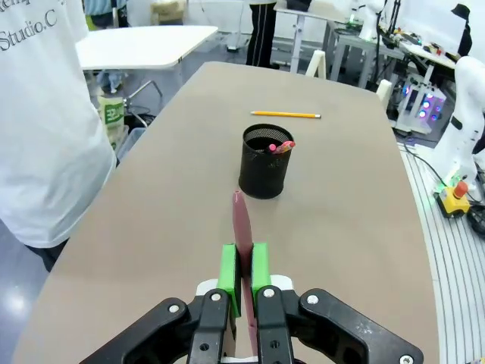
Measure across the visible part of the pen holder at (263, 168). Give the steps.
Real span ≈ 12.5 cm
Edge pixels: (262, 198), (269, 124)
Apparent span = √((269 - 262)² + (198 - 124)²) = 74 px
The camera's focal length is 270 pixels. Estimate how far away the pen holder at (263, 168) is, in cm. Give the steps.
Depth = focal length · real span / apparent span = 270 · 12.5 / 74 = 45.6 cm
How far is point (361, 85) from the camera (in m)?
2.237
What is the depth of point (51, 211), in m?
0.475
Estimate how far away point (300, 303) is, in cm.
9.8
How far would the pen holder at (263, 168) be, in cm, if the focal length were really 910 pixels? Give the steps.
Depth = focal length · real span / apparent span = 910 · 12.5 / 74 = 153.7 cm
